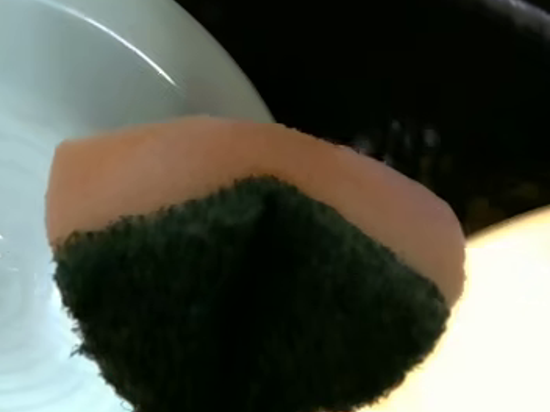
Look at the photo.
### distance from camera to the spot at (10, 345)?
14.4 centimeters

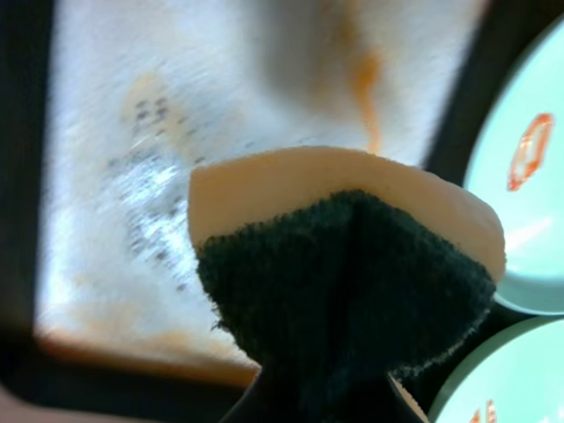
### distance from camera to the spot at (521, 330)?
22.4 centimeters

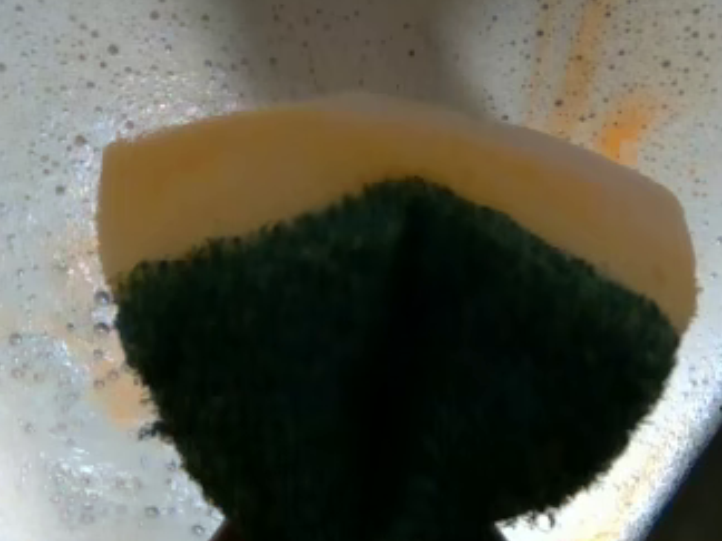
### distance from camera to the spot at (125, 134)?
12.7 centimeters

